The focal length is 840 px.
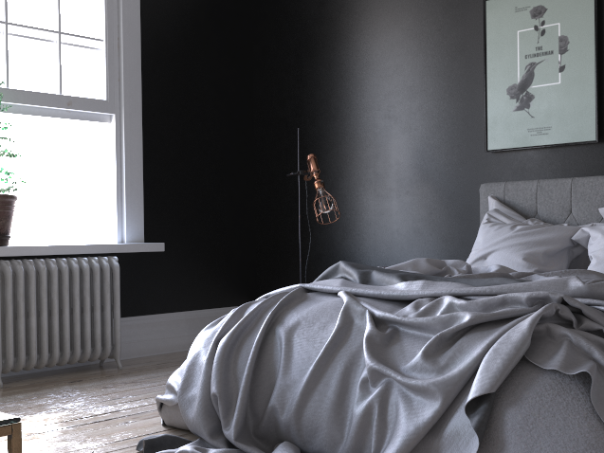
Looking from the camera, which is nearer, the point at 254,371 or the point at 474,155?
the point at 254,371

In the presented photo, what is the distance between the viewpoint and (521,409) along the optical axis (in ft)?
9.38

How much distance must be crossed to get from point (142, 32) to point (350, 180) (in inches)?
81.0

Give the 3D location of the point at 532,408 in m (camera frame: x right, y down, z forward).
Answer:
(0.76, 0.61, 2.84)

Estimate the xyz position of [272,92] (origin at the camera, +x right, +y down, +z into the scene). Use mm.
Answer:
(-264, -1190, 7496)

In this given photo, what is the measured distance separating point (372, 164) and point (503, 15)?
1.50 meters

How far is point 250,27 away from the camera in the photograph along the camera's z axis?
7645mm

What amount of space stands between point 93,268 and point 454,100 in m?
2.90

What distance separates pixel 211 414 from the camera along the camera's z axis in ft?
11.9

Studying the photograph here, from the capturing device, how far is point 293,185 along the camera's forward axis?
7.34m

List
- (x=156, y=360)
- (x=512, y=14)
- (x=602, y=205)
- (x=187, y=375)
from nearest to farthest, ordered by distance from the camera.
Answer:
1. (x=187, y=375)
2. (x=602, y=205)
3. (x=512, y=14)
4. (x=156, y=360)

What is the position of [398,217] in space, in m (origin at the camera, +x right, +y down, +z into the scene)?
(0.75, -0.07, 6.63)

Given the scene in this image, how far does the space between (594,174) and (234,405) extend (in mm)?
3169

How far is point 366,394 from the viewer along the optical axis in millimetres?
3278

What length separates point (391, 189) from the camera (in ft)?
21.9

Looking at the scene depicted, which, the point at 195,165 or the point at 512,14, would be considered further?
the point at 195,165

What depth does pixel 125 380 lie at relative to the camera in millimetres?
5521

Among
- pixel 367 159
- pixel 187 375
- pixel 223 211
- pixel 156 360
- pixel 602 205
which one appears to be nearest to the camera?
pixel 187 375

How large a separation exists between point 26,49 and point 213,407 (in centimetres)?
335

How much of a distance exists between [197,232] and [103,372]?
5.52ft

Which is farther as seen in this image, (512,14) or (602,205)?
(512,14)

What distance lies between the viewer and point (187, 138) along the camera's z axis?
277 inches

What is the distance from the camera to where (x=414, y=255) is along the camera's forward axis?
6530 millimetres
